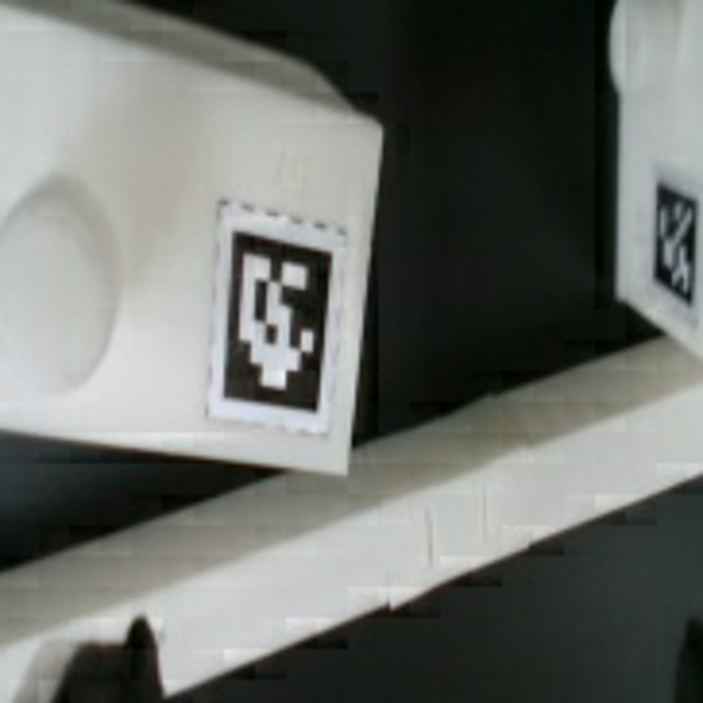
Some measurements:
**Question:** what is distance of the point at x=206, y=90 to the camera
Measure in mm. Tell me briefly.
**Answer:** It's roughly 115 mm from the lens.

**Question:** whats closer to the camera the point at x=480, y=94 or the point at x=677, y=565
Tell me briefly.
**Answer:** Looks like the point at x=480, y=94.

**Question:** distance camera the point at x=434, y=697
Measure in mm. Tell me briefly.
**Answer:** Its depth is about 247 mm.

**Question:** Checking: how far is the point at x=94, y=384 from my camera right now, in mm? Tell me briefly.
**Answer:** About 120 mm from the camera.

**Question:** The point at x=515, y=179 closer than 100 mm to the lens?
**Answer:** nope

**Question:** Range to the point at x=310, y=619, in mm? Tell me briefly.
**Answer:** Roughly 195 mm from the viewpoint.

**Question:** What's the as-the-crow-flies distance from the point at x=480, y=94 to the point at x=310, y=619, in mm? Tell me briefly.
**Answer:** My estimate is 114 mm.

